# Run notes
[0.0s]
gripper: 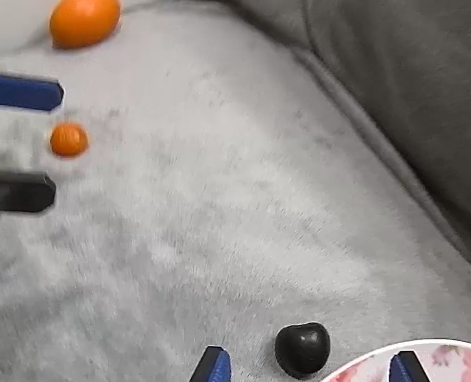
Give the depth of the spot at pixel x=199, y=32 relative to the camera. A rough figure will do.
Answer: ~37 cm
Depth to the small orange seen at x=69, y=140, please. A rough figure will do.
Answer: ~26 cm
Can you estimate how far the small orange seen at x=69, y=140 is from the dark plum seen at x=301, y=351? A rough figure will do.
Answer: ~21 cm
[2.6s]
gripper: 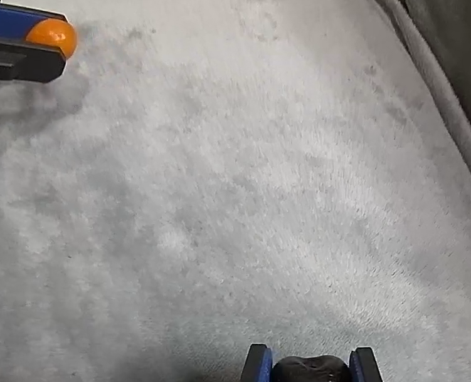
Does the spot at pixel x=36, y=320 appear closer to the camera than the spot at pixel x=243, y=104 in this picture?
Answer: Yep
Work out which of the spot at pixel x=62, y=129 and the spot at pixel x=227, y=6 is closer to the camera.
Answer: The spot at pixel x=62, y=129
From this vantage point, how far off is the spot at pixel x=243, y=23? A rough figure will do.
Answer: ~23 cm
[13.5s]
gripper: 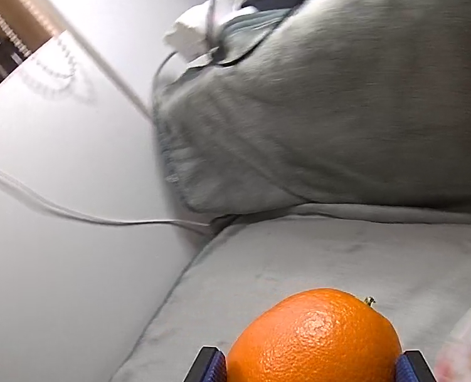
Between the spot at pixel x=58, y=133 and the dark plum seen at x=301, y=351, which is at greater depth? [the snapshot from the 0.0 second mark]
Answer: The spot at pixel x=58, y=133
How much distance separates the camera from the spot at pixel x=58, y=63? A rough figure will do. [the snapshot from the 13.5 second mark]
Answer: ~49 cm
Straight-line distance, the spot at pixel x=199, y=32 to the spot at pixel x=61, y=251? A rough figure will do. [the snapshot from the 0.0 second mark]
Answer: ~26 cm
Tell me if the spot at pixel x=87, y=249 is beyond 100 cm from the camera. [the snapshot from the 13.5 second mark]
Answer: Nope
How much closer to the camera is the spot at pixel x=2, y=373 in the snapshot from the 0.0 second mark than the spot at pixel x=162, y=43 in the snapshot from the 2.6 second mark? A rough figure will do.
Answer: 6 cm
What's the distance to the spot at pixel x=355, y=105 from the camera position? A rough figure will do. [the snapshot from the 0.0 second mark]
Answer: ~31 cm
